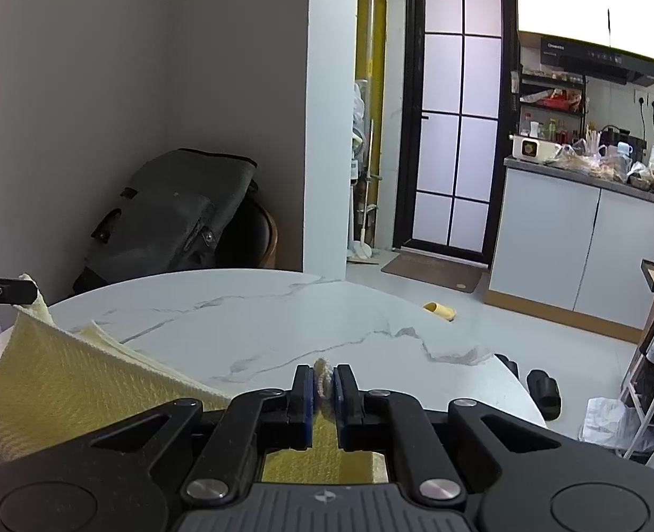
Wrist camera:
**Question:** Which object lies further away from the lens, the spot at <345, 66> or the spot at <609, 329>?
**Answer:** the spot at <609, 329>

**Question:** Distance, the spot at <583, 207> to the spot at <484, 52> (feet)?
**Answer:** ~3.7 feet

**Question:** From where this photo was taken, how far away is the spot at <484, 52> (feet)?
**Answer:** ~6.6 feet

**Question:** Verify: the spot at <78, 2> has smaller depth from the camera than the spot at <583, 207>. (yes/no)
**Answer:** yes

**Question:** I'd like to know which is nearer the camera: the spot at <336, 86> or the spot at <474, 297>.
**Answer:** the spot at <336, 86>

